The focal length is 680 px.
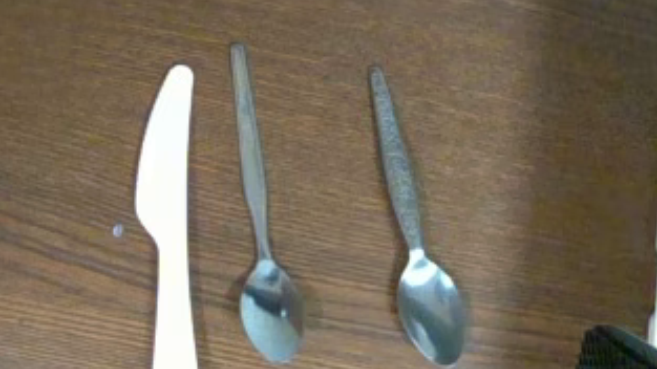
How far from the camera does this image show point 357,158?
0.314 meters

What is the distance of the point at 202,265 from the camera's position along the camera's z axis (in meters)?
0.299

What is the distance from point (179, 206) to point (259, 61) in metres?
0.076

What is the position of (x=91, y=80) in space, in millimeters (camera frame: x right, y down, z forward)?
(-109, -47, 300)

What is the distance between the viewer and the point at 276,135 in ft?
1.016

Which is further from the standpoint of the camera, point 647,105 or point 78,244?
point 647,105

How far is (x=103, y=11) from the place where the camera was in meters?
0.304

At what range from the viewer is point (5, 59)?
29.5 cm

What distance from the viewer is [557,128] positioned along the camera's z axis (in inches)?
12.96

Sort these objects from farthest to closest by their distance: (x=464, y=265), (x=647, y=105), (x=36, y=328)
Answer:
(x=647, y=105) > (x=464, y=265) > (x=36, y=328)

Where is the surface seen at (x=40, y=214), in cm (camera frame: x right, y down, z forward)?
(-12.7, 1.4, 29.1)

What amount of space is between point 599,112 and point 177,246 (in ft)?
0.675

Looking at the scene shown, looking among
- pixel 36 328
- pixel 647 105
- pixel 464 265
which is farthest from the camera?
pixel 647 105

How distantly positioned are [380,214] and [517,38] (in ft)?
0.355

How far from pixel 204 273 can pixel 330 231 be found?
2.31 inches

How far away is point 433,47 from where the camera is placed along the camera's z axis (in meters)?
0.325

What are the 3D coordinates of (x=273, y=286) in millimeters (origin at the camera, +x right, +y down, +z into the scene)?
(-25, 44, 301)

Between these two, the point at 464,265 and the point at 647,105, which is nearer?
the point at 464,265

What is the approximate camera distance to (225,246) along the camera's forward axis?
301 millimetres

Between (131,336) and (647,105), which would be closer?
(131,336)

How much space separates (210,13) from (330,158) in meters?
0.088

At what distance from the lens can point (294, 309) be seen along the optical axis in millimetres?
301

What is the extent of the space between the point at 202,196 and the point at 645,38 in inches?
8.88
